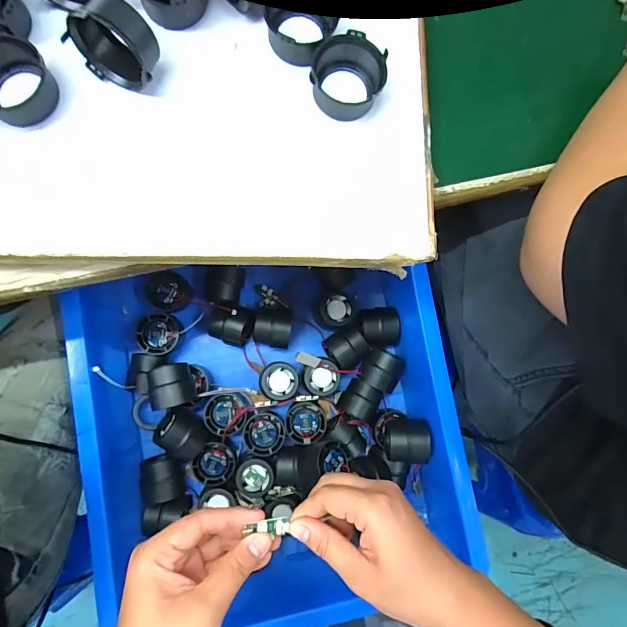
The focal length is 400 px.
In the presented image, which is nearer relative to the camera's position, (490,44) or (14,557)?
(490,44)

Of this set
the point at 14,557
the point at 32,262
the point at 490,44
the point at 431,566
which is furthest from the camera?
the point at 14,557

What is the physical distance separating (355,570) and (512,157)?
0.349 m

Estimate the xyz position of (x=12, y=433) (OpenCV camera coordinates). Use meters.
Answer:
(-0.329, 0.131, 0.437)

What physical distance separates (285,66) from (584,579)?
1.401 metres

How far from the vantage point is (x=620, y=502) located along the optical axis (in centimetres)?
38.4

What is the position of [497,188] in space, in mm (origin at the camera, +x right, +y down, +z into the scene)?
(156, -106, 339)

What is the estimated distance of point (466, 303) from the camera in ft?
1.486

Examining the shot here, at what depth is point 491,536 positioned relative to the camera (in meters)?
1.085

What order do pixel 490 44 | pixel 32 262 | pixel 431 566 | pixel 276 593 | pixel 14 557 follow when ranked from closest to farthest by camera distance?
pixel 431 566, pixel 32 262, pixel 490 44, pixel 14 557, pixel 276 593

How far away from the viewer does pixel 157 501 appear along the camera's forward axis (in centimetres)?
49.5

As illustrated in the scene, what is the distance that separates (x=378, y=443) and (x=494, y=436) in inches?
5.65

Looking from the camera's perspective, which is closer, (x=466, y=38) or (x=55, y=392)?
(x=466, y=38)

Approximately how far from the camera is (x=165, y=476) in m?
0.500

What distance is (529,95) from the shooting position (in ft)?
1.137

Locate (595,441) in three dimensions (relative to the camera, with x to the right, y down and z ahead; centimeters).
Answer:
(27.0, 12.3, 38.3)

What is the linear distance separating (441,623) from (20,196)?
0.402m

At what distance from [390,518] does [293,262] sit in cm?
18.1

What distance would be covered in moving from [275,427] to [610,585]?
45.95 inches

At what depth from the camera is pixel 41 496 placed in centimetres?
43.6

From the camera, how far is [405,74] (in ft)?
1.023

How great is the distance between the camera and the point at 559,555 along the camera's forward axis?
42.03 inches

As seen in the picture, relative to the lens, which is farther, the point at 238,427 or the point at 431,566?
the point at 238,427
